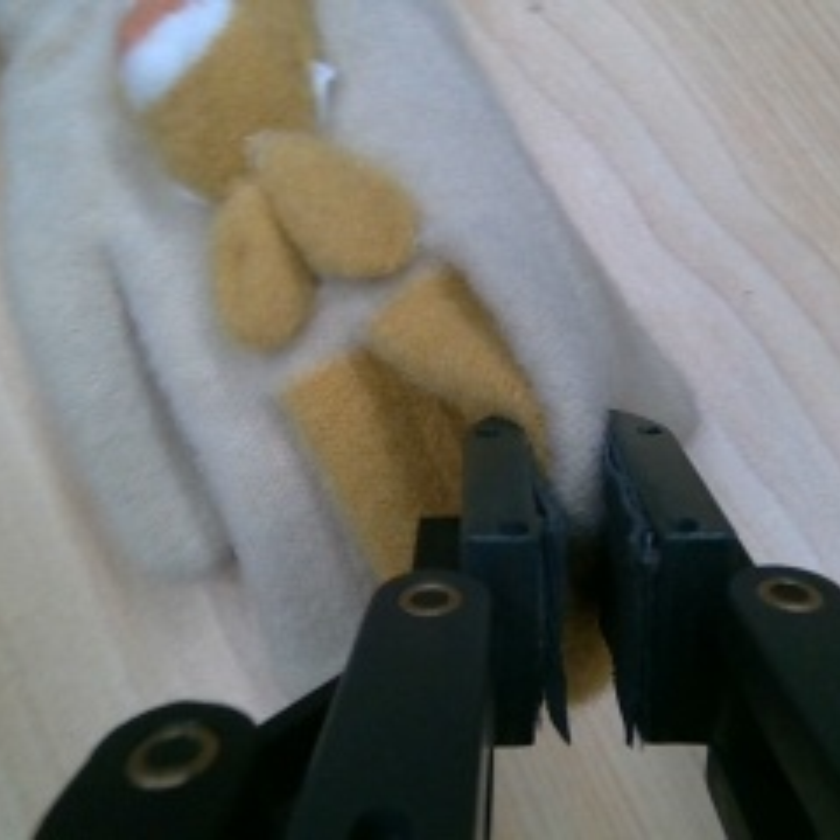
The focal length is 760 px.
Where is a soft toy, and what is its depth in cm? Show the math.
Position in the image: (309, 278)
Edges: (50, 399), (516, 136)
Span in the image = √((516 - 50)² + (399 - 136)²) = 535 px
Real span ≈ 8.8 cm
Depth = focal length · real span / span in the image = 760 · 8.8 / 535 = 12.5 cm
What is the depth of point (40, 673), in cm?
14.9
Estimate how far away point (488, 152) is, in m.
0.127
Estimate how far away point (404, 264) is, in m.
0.116
